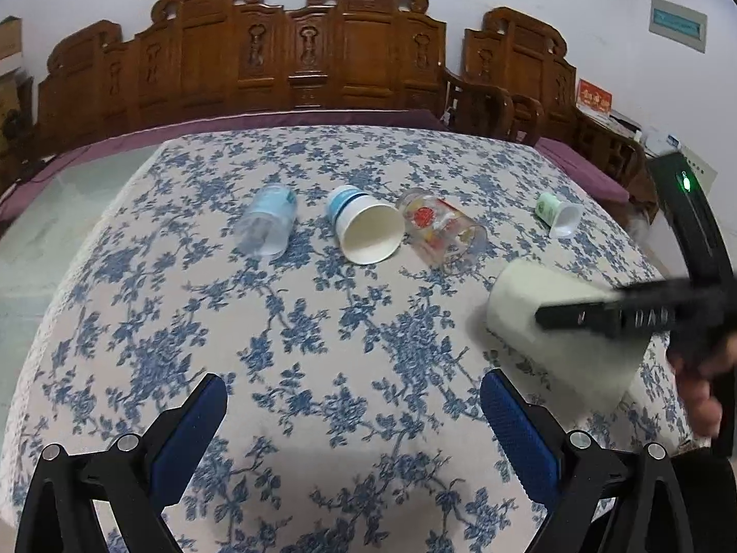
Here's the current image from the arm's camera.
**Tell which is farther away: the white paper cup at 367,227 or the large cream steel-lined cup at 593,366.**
The white paper cup.

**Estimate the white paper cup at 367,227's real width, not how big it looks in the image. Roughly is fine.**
About 7 cm.

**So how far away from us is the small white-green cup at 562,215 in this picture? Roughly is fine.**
About 41 cm.

